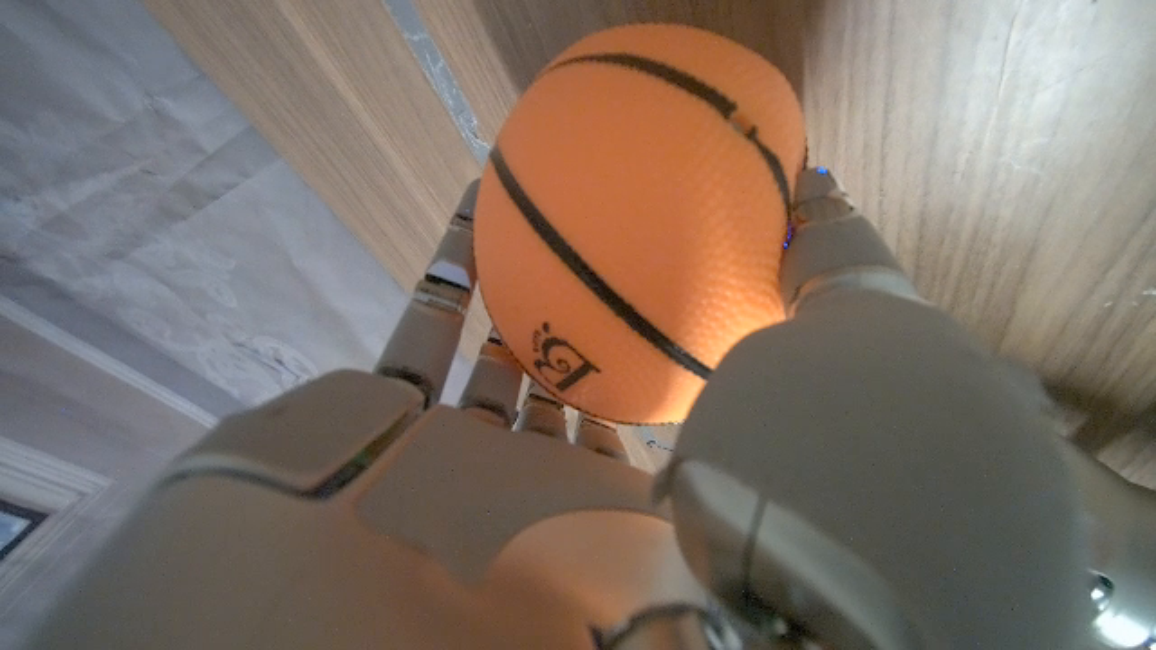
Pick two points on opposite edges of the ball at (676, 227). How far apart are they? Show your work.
Actual span ≈ 7.8 cm
Edges: (476, 202), (785, 241)
Span in pixels = √((785 − 476)² + (241 − 202)²) = 311 px
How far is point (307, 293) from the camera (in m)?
0.41
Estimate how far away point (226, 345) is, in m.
0.36
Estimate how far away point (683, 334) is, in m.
0.09
